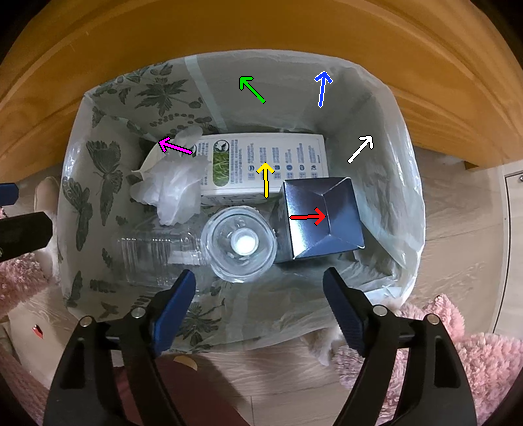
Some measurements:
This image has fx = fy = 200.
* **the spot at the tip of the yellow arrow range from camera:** 0.203m
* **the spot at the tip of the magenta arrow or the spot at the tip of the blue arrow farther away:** the spot at the tip of the magenta arrow
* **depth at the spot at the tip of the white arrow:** 0.138m
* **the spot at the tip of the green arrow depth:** 0.130m
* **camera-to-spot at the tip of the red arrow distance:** 0.153m
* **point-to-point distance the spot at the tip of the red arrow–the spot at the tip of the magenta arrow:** 0.190m
